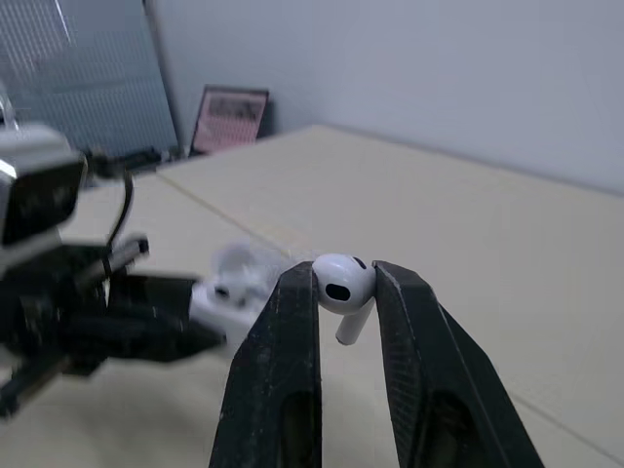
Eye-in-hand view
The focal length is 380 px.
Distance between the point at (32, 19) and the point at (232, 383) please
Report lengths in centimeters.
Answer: About 155.3 cm.
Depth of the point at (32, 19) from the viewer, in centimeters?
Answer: About 115.6 cm.
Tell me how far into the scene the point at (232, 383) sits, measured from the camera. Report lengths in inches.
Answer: About 2.5 in.
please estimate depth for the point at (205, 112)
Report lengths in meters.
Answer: About 1.180 m.
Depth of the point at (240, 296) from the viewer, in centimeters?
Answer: About 17.7 cm.
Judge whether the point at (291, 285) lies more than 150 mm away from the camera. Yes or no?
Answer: No.
